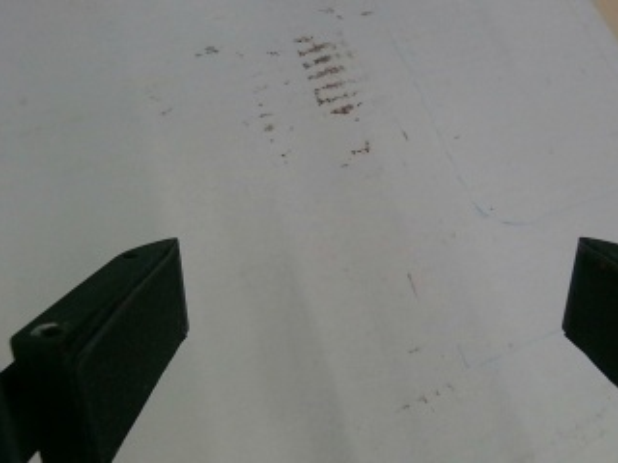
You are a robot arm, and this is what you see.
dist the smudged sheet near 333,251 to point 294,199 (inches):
1.7
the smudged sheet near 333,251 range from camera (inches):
10.3
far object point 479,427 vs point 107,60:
point 107,60
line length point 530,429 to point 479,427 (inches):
1.2
